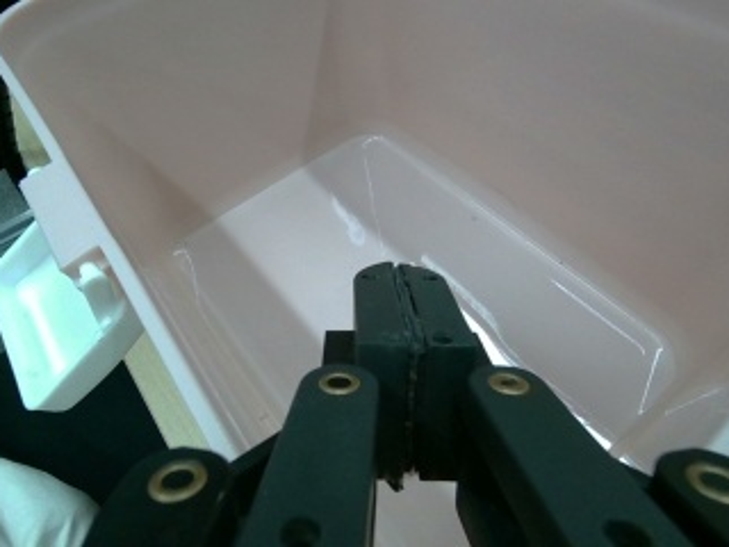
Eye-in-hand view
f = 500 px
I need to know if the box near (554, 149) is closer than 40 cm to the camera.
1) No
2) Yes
2)

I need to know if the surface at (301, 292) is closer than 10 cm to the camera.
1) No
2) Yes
1)

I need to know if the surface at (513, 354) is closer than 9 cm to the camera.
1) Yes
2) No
2)

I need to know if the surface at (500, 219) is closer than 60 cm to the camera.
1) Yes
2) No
1)

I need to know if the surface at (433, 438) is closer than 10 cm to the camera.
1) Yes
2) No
1)

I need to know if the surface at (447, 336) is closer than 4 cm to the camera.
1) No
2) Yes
1)

